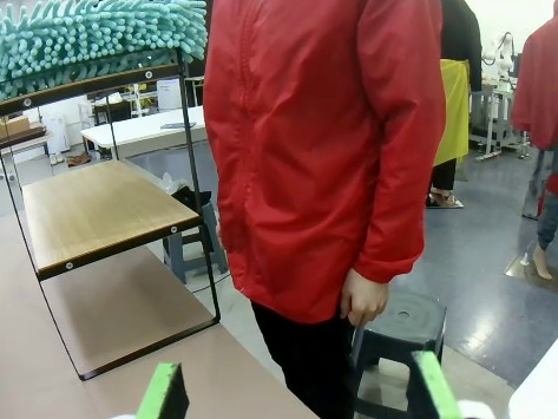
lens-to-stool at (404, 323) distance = 3.9 feet
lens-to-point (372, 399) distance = 4.5 feet
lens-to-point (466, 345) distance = 5.3 feet
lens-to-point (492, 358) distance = 5.0 feet
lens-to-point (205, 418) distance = 1.4 feet
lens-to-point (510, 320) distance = 5.7 feet
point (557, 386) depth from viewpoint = 1.3 feet
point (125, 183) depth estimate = 2.1 feet
